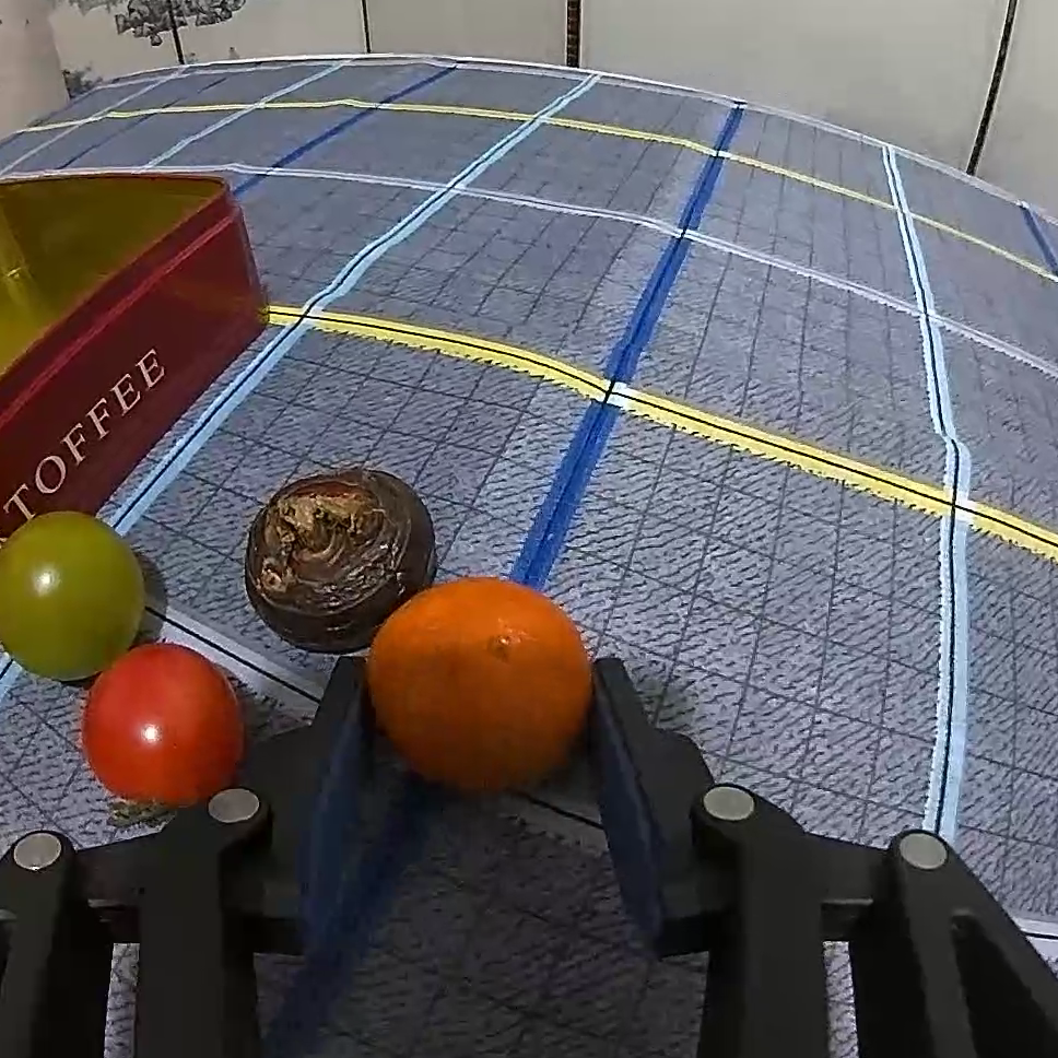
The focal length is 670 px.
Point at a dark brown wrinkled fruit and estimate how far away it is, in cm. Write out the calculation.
Pixel: (338, 548)
Endpoints: (266, 622), (407, 484)
Size in pixels = sqrt((407 - 266)^2 + (622 - 484)^2) = 197 px
Actual size ≈ 3.9 cm
Distance = focal length * actual size / size in pixels = 670 * 3.9 / 197 = 13.3 cm
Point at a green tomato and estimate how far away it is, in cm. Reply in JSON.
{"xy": [65, 583], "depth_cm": 11.2}
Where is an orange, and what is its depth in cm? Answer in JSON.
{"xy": [478, 677], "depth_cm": 10.0}
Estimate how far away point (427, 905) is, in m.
0.102
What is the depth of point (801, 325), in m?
0.203
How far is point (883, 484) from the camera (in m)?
0.158
